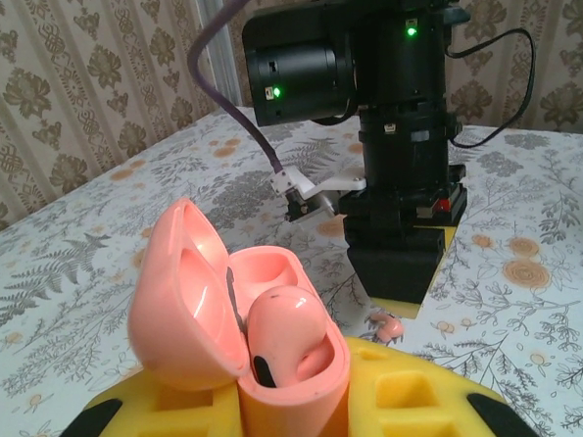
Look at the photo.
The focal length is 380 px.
[INFO] distance camera to pixel (379, 200): 23.9 cm
[INFO] pixel (351, 45) distance to camera: 23.3 cm
[INFO] lens-to-pixel (293, 84) distance: 22.6 cm
[INFO] pixel (416, 12) depth value: 21.6 cm
[INFO] pixel (463, 340) z distance from camera: 31.2 cm
[INFO] viewer distance to pixel (140, 27): 70.0 cm
[INFO] pixel (463, 340) ↔ pixel (351, 45) distance: 24.4 cm
